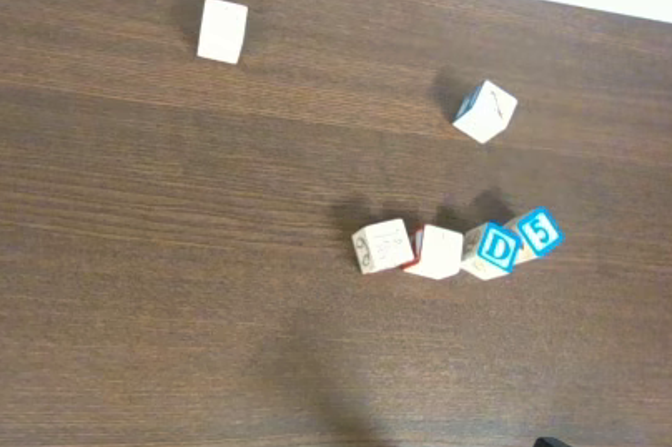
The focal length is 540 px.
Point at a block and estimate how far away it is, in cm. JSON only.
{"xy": [483, 120], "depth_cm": 42.1}
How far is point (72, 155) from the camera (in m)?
0.38
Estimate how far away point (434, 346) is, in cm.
40.6
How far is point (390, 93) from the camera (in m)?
0.44
